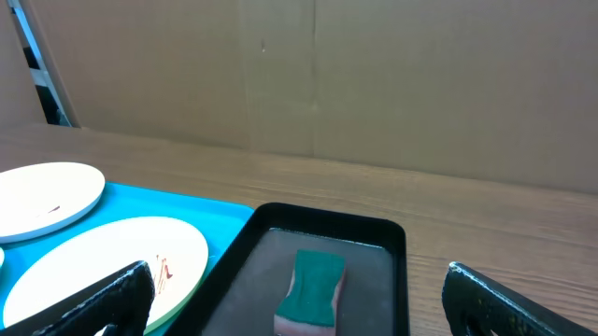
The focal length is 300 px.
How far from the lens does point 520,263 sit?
36.1cm

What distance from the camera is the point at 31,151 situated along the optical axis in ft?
2.256

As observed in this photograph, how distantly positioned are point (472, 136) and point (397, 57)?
19.3 centimetres

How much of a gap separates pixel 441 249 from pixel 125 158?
0.632 meters

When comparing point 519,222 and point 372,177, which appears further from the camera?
point 372,177

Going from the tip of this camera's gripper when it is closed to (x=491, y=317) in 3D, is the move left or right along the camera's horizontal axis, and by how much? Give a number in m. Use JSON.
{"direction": "right", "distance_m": 0.047}

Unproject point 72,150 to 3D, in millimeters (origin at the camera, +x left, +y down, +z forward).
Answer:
(513, -37, 689)

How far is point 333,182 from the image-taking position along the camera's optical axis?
1.815ft

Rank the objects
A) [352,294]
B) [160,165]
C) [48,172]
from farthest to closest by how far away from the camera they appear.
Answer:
[160,165], [48,172], [352,294]

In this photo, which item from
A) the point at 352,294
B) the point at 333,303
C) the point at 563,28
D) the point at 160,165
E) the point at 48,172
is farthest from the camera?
the point at 160,165

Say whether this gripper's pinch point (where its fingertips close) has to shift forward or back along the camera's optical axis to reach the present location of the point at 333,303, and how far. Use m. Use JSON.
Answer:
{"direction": "forward", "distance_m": 0.184}

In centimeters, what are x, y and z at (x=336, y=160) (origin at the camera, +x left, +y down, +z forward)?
(-8.5, -1.4, 63.9)

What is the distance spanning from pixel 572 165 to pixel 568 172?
1.3 centimetres

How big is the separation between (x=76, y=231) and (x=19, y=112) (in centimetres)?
71.1

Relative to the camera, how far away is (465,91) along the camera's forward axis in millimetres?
502

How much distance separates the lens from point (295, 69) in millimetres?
583

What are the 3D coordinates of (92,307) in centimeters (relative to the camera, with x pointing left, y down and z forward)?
(4.6, 3.2, 6.8)

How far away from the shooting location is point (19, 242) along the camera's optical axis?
38.8 centimetres

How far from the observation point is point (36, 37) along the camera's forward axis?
2.662ft

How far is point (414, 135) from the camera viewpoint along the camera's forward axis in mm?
563

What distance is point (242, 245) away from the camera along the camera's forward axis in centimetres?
35.9

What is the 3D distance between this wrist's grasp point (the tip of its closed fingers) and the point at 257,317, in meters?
0.229

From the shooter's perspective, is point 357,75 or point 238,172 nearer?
point 357,75

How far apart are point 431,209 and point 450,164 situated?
0.466 ft

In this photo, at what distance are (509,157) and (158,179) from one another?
0.633 m

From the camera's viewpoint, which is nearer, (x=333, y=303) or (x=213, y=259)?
(x=333, y=303)

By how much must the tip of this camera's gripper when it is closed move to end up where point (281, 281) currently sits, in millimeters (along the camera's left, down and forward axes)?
(16, 92, 240)
